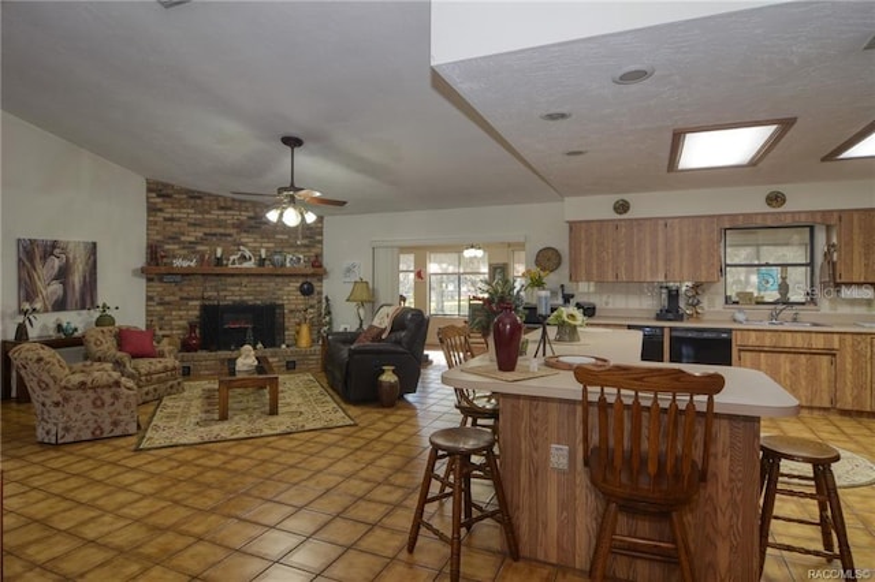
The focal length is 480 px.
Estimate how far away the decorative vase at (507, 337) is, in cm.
245.3
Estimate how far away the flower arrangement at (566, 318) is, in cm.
346.1
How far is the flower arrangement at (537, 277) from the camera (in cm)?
300.0
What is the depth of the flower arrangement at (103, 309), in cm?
608.2
